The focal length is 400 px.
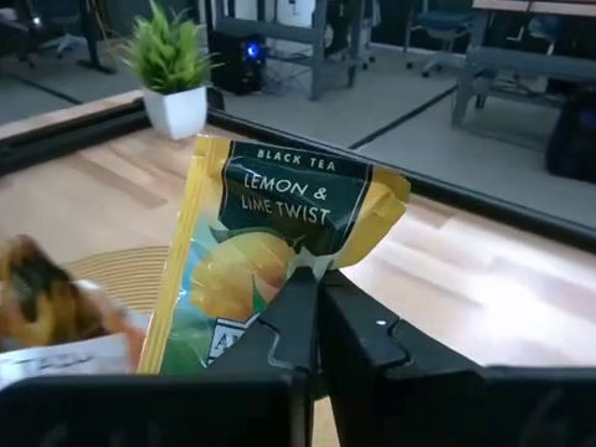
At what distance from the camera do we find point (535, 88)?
305.0 centimetres

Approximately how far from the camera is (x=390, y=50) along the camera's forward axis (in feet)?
14.910

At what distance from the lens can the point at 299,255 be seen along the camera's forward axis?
10.0cm

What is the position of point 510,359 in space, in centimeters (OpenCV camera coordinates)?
(14.3, 9.1, 27.4)

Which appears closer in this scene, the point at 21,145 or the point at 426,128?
the point at 21,145

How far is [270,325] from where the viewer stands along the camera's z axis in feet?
0.235

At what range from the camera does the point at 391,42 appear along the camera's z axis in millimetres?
4396

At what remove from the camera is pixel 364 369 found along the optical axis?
0.068m

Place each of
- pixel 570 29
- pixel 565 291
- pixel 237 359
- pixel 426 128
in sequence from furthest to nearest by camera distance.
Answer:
1. pixel 426 128
2. pixel 570 29
3. pixel 565 291
4. pixel 237 359

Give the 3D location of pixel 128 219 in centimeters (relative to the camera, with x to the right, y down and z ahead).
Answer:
(-16.9, -0.4, 39.7)

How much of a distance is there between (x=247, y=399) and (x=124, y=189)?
1.504 feet

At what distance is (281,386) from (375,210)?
7.1cm

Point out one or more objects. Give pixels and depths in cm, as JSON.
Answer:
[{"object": "green-and-yellow tea sachet", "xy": [267, 253], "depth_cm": 10.2}]

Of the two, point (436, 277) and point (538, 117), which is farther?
point (538, 117)

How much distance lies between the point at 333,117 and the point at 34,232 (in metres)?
2.958

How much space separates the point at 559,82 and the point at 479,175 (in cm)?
92.0

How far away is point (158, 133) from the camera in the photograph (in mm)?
582

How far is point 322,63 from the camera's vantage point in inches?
137.15
